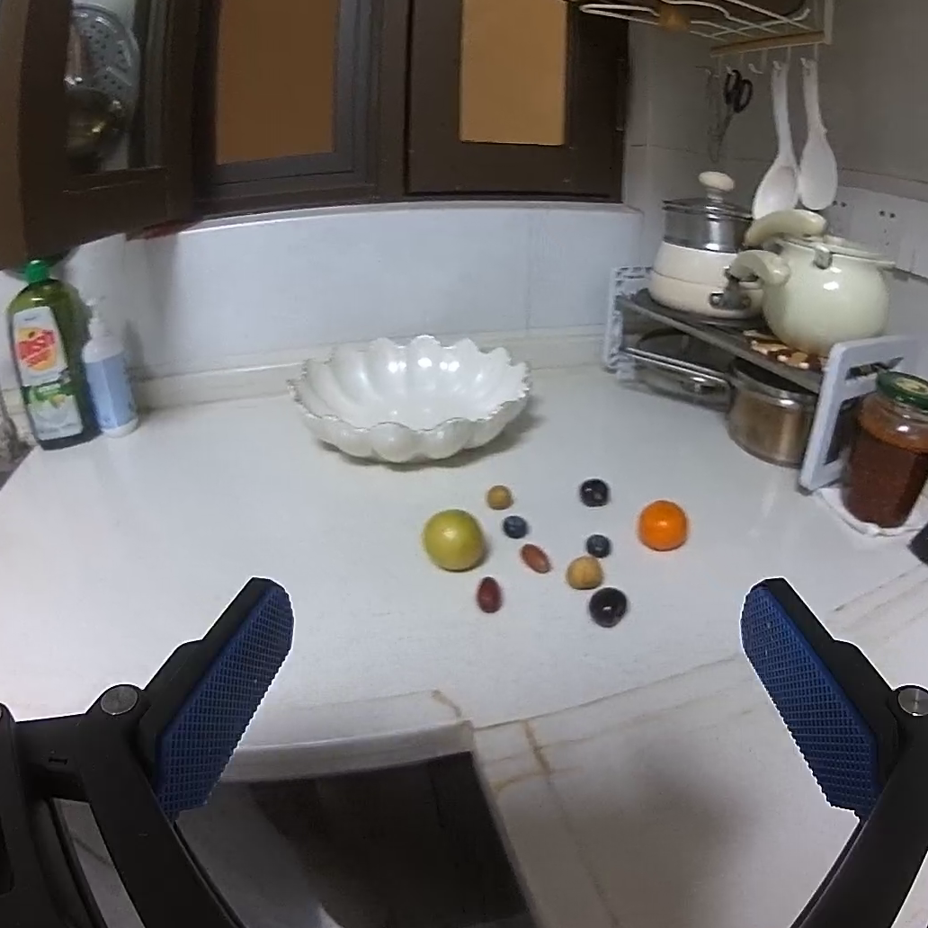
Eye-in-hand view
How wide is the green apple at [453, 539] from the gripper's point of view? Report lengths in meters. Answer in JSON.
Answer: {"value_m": 0.048}
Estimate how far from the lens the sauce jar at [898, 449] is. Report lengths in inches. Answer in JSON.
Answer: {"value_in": 17.3}
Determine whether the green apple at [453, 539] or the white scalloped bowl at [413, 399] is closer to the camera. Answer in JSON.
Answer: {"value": "green apple"}
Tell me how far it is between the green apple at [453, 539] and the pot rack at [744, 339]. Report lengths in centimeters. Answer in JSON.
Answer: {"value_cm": 42.2}
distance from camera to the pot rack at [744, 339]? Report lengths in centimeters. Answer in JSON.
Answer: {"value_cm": 62.1}
